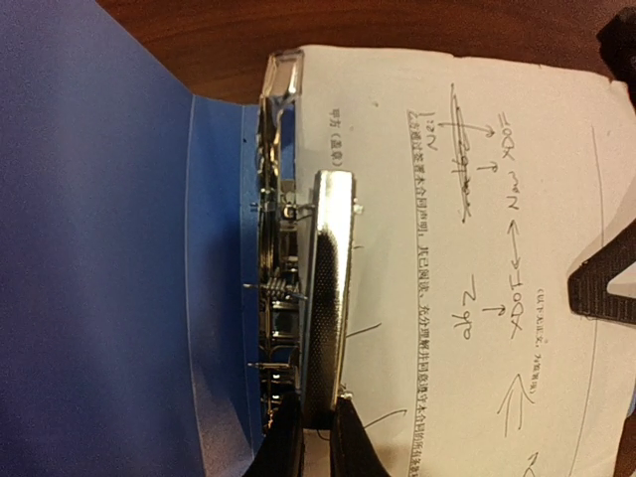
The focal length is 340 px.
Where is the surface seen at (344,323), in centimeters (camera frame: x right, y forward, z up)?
(0.7, 8.2, -2.3)

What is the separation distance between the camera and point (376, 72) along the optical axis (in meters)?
0.108

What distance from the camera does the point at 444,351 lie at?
101mm

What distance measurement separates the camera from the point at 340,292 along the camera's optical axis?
0.082 m

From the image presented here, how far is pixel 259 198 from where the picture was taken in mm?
97

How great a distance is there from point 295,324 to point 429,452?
69 mm

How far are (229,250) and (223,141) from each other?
3.4cm

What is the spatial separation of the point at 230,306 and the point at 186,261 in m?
0.018

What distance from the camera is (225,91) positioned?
105 mm

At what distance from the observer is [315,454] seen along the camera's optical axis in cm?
9.5

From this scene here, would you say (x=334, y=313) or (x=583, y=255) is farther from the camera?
(x=583, y=255)

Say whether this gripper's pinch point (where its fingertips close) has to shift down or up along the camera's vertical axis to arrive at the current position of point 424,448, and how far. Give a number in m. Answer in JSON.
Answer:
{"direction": "down", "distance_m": 0.022}

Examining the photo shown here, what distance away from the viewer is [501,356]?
0.335 ft

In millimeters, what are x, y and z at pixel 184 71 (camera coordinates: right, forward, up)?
(-46, 102, 56)

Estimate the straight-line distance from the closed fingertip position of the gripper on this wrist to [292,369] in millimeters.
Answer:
15

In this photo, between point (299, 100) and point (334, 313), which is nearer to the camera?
point (334, 313)

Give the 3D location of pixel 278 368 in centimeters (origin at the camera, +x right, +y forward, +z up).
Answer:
(-1.1, 9.3, -3.9)

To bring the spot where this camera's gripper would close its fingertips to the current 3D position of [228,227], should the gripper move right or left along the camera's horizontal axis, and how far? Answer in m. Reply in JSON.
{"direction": "left", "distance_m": 0.026}

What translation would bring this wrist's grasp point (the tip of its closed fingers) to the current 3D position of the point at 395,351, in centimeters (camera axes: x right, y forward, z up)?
(2.5, 0.7, 1.6)

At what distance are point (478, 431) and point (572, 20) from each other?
0.842ft

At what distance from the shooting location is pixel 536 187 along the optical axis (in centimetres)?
11.0

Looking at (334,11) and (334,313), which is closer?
(334,313)

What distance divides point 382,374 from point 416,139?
3.04 inches

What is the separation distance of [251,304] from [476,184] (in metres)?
0.084

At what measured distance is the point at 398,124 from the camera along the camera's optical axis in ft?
0.350
